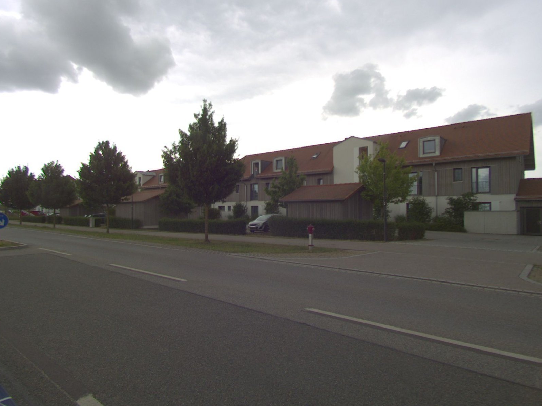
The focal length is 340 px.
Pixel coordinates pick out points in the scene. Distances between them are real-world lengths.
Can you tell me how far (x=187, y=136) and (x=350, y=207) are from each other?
37.5ft

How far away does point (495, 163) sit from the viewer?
28.8 metres

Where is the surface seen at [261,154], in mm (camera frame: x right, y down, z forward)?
(-1518, -7172, 50928)

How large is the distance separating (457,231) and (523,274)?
20366 mm

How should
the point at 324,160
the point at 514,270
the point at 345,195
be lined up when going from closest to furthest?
the point at 514,270
the point at 345,195
the point at 324,160

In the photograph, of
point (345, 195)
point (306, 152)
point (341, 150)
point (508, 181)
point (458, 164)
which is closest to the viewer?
point (345, 195)

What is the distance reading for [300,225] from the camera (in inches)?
831

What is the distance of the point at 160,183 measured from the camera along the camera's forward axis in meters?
58.7

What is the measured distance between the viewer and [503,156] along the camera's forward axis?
2771 centimetres

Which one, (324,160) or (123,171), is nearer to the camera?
(123,171)

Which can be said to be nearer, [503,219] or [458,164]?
[503,219]

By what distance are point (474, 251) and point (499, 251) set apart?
838 millimetres

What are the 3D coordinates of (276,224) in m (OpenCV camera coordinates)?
(0.35, 1.38, 22.26)

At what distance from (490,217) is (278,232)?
1642 cm

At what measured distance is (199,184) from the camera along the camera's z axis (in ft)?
55.8

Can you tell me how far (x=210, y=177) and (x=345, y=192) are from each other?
957 centimetres

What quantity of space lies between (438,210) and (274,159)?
19.4 meters

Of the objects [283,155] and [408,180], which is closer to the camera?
[408,180]

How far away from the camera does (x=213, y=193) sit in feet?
56.7

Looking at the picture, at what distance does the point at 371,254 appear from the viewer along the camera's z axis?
12.9m

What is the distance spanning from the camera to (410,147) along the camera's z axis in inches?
1369

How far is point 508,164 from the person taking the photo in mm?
28278

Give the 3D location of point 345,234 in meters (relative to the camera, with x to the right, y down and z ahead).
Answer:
(4.18, 1.77, 19.59)
